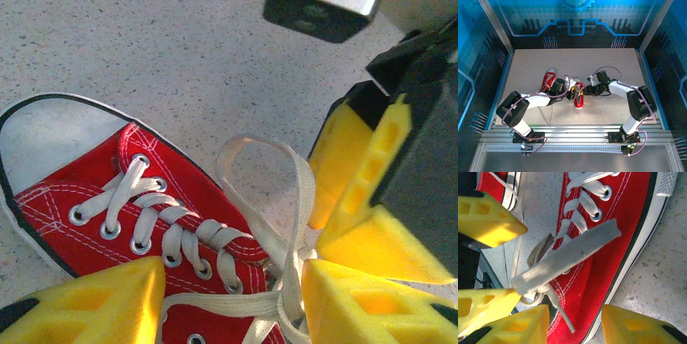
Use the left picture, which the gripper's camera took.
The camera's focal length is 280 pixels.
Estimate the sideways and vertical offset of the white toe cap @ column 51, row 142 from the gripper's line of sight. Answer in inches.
Move 3.5 in to the left and 0.9 in up to align with the white toe cap @ column 51, row 142.

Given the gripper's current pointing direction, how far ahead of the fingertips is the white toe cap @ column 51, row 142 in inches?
2.3 in from the fingertips.

